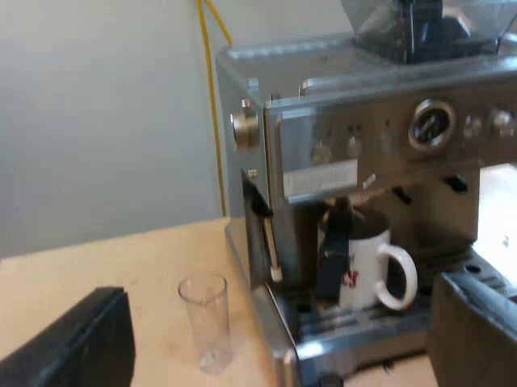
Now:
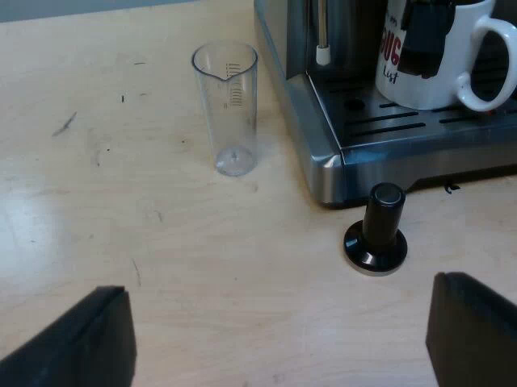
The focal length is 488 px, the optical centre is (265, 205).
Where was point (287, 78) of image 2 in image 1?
[252, 290]
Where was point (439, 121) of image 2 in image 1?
[368, 318]
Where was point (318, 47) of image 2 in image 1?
[272, 268]
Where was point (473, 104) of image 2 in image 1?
[390, 304]
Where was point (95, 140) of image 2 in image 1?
hidden
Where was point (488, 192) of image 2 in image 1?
[418, 371]
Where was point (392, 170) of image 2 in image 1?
[337, 360]
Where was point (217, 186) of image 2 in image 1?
[200, 384]
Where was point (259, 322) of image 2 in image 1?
out of view
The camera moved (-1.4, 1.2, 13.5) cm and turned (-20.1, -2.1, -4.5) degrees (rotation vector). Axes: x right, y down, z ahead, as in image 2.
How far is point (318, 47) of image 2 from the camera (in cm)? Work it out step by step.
Match in image 1: (272, 268)
Lens distortion: small
Without the rotation = (272, 268) rotated by (20.1, 2.1, 4.5) degrees = (292, 96)
Disparity in y = 96 - 47 = 49 px
Pixels from centre = 96 - 205 = -109 px
Depth = (focal length × move down - pixels from centre × move ahead) / disparity = (488 × 1.2 - (-109) × 13.5) / 49 = (585.6 - (-1471.5)) / 49 = 2057.1 / 49 = 42.0 cm
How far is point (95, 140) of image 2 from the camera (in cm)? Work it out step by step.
Match in image 1: hidden, so can't triangulate
Estimated depth ≈ 49.0 cm
